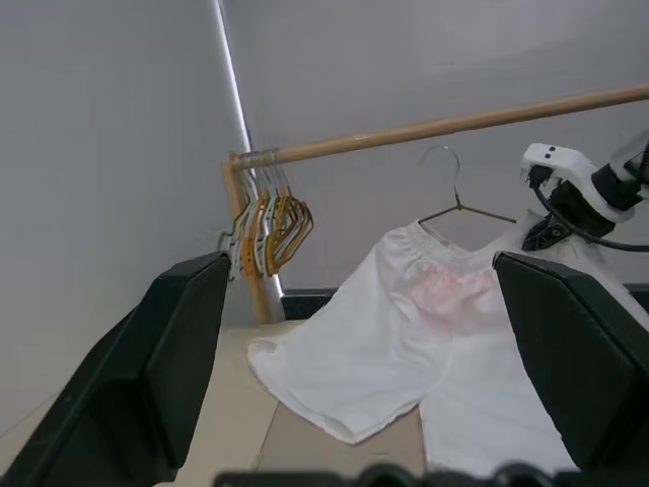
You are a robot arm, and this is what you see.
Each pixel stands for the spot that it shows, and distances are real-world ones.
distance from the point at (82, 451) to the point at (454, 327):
21 in
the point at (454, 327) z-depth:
22 in
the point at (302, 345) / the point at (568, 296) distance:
23 in
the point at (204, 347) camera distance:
3 in
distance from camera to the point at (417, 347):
22 in
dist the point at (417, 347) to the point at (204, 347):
20 in
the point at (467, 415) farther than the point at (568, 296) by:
14 in
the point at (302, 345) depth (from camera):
25 in
